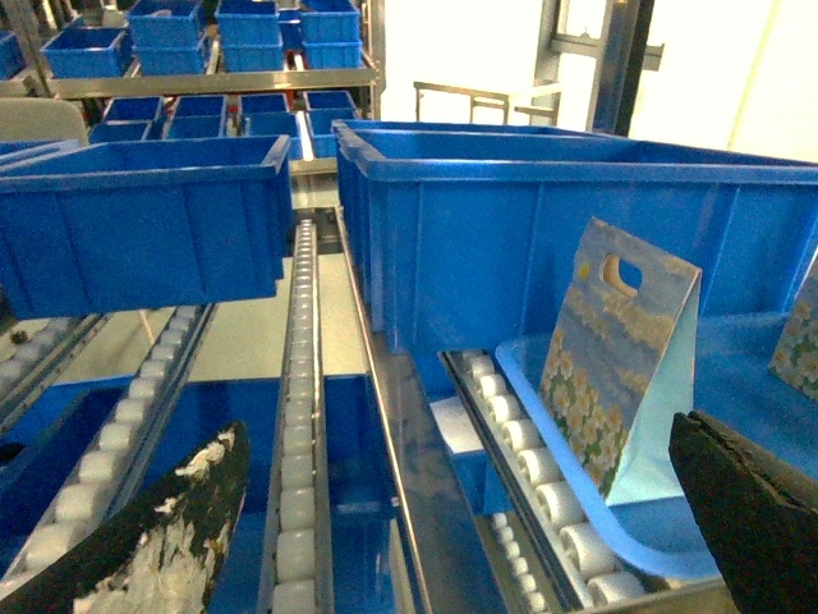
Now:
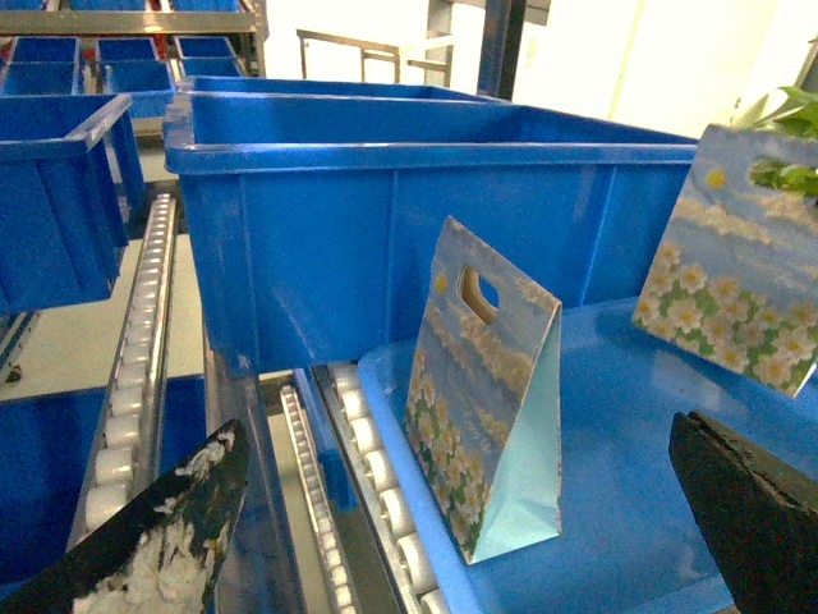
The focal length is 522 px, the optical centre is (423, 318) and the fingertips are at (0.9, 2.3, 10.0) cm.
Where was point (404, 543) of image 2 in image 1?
[544, 488]
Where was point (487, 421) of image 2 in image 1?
[627, 377]
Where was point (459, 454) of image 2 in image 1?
[596, 413]
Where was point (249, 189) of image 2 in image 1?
[425, 195]
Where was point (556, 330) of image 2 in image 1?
[695, 294]
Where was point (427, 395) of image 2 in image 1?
[564, 370]
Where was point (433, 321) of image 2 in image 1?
[574, 305]
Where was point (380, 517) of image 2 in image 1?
[519, 471]
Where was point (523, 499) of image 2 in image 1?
[652, 457]
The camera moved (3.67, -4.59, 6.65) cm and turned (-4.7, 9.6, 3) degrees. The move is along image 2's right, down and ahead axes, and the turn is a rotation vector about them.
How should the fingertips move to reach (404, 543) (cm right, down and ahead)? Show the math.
Match in image 1: (544, 488)
Lens distortion: small
Without the rotation = (544, 488) rotated by (4.7, -9.6, -3) degrees = (460, 434)
Shift in y = 434 - 543 = -109 px
Pixels from centre = 434 - 318 = 116 px
Depth = (focal length * move down - pixels from centre * move ahead) / shift = (522 * (-4.59) - 116 * 6.65) / (-109) = (-2395.98 - 771.4) / (-109) = -3167.38 / (-109) = 29.1 cm
Right of the camera: about -1.1 cm
Down from the camera: about 12.7 cm
From the fingertips = (right, down, depth) - fingertips = (-1.1, 12.7, 29.1) - (0.9, 2.3, 10.0) = (-2.0, 10.4, 19.1) cm
If I closed now, would that point be between the fingertips? no
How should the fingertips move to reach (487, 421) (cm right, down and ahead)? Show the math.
Match in image 1: (627, 377)
Lens distortion: small
Without the rotation = (627, 377) rotated by (4.7, -9.6, -3) degrees = (532, 324)
Shift in y = 324 - 421 = -97 px
Pixels from centre = 324 - 318 = 6 px
Depth = (focal length * move down - pixels from centre * move ahead) / shift = (522 * (-4.59) - 6 * 6.65) / (-97) = (-2395.98 - 39.9) / (-97) = -2435.88 / (-97) = 25.1 cm
Right of the camera = (x - centre x) * depth / focal length = (487 - 423) * 25.1 / 522 = 3.1 cm
Down from the camera = (y - centre y) * depth / focal length = (421 - 318) * 25.1 / 522 = 5.0 cm
From the fingertips = (right, down, depth) - fingertips = (3.1, 5.0, 25.1) - (0.9, 2.3, 10.0) = (2.2, 2.7, 15.1) cm
If I closed now, would that point be between the fingertips? no
